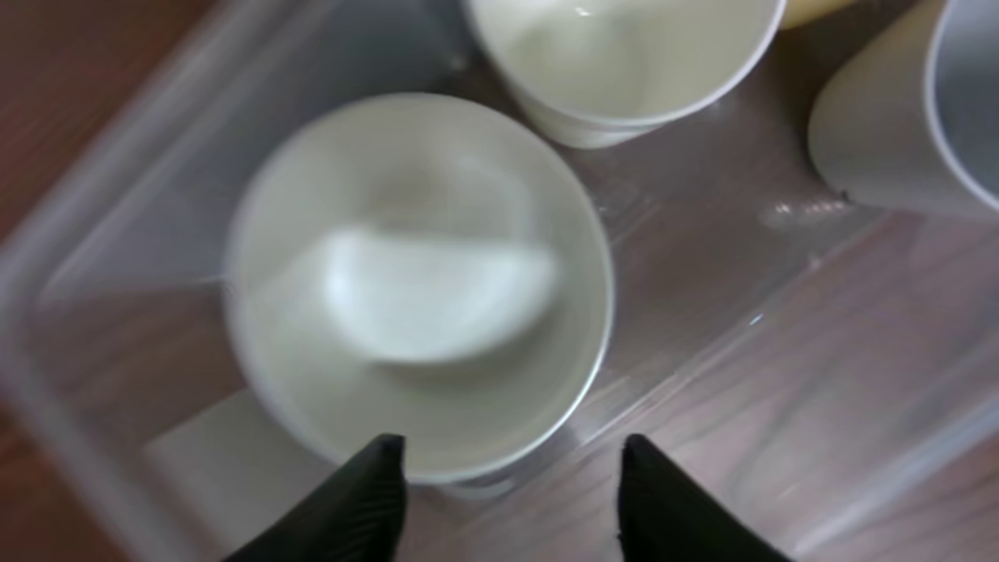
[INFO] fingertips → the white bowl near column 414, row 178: 6 inches
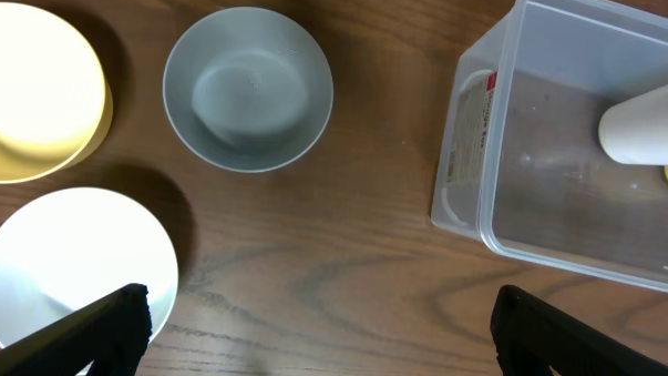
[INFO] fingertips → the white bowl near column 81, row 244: 10 inches
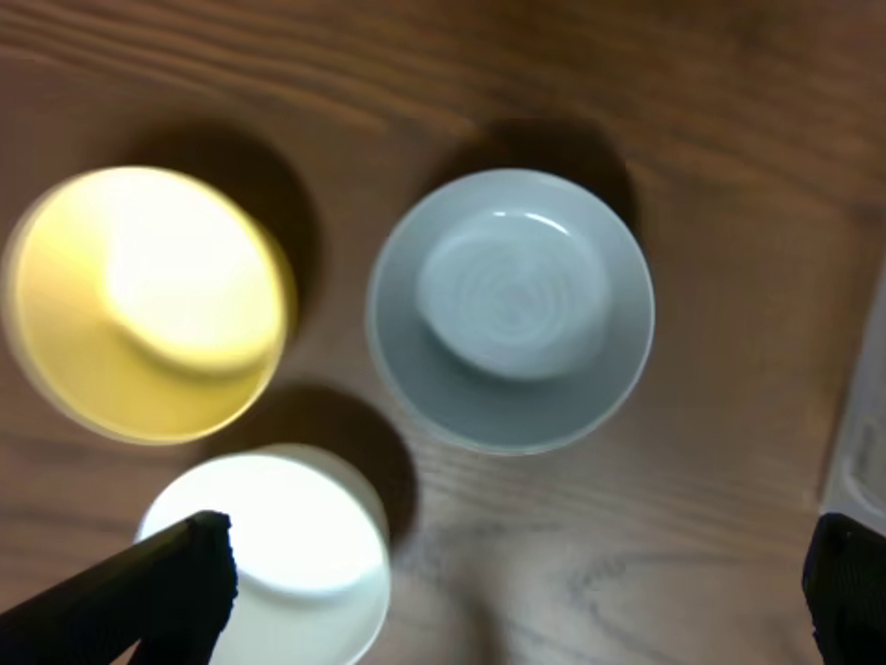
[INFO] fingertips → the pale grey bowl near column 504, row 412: 8 inches
